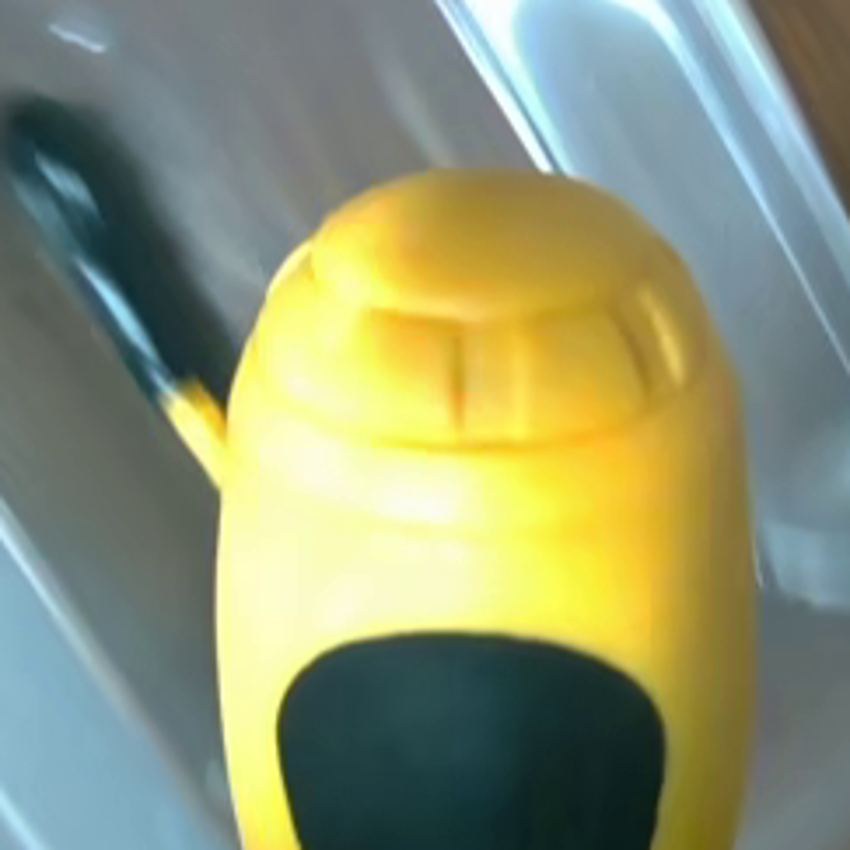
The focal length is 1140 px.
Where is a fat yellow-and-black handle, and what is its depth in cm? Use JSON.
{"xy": [470, 445], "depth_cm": 6.0}
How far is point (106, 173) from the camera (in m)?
0.274
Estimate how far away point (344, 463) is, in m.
0.061
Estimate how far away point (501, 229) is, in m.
0.064
